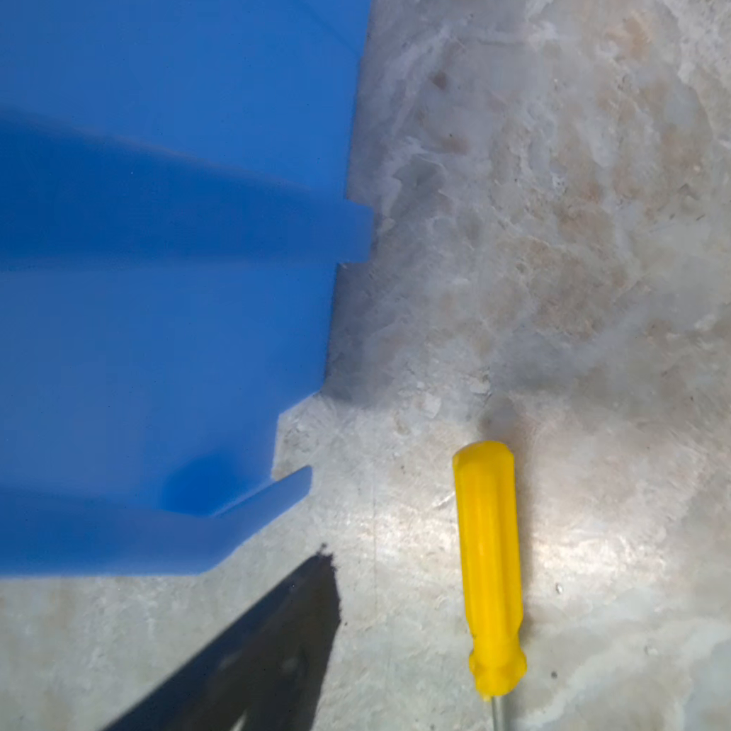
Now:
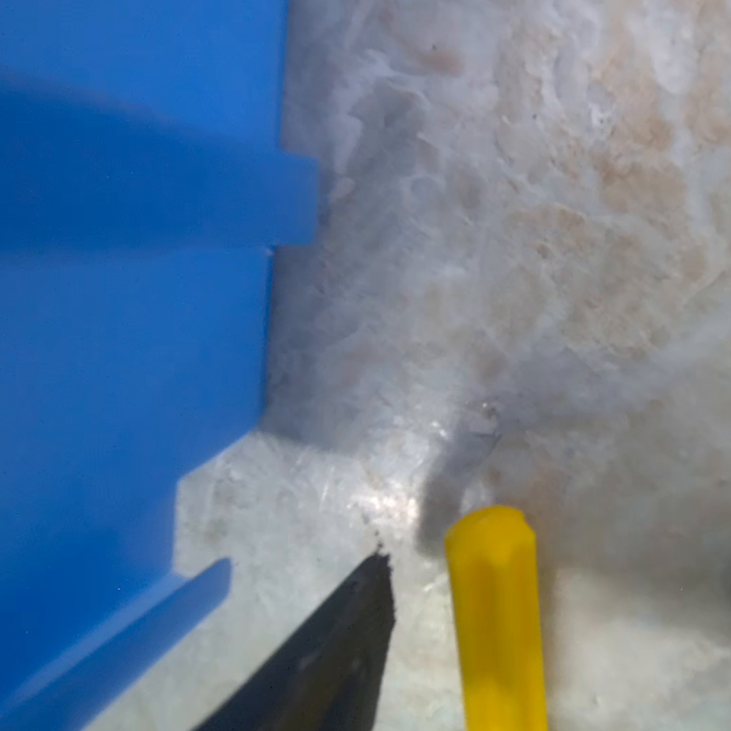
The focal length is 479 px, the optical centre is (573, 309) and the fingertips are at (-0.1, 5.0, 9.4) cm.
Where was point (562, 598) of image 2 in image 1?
[534, 511]
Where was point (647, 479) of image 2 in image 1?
[591, 423]
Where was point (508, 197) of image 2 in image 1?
[498, 232]
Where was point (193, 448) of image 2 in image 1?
[283, 394]
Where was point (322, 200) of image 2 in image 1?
[373, 233]
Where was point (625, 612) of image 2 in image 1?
[578, 520]
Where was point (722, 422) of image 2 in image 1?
[640, 382]
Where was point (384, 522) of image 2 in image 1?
[408, 459]
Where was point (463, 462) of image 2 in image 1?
[465, 414]
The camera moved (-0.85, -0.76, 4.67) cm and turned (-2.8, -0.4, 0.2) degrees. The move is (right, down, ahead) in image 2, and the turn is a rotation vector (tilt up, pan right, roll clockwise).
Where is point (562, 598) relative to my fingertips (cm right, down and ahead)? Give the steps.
In image 1: (534, 511)
Lens distortion: small
Corrected for the turn = (534, 511) rotated by (2.8, 0.4, -0.2) degrees = (539, 484)
Parallax in y = 484 - 598 = -114 px
Pixels from centre = 484 - 309 = 175 px
Depth = (focal length * move down - pixels from centre * move ahead) / parallax = (479 * (-0.76) - 175 * 4.67) / (-114) = (-364.04 - 817.25) / (-114) = -1181.29 / (-114) = 10.4 cm
Right of the camera ~ -0.2 cm
Down from the camera ~ 5.9 cm
From the fingertips = (right, down, depth) - fingertips = (-0.2, 5.9, 10.4) - (-0.1, 5.0, 9.4) = (-0.1, 0.9, 1.0) cm
Between the fingers? maybe
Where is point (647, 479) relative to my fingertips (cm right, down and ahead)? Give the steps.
In image 1: (591, 423)
Lens distortion: small
Corrected for the turn = (591, 423) rotated by (2.8, 0.4, -0.2) degrees = (595, 398)
Parallax in y = 398 - 479 = -81 px
Pixels from centre = 398 - 309 = 89 px
Depth = (focal length * move down - pixels from centre * move ahead) / parallax = (479 * (-0.76) - 89 * 4.67) / (-81) = (-364.04 - 415.63) / (-81) = -779.67 / (-81) = 9.6 cm
Right of the camera ~ 1.5 cm
Down from the camera ~ 3.2 cm
From the fingertips = (right, down, depth) - fingertips = (1.5, 3.2, 9.6) - (-0.1, 5.0, 9.4) = (1.6, -1.8, 0.2) cm
Between the fingers? maybe
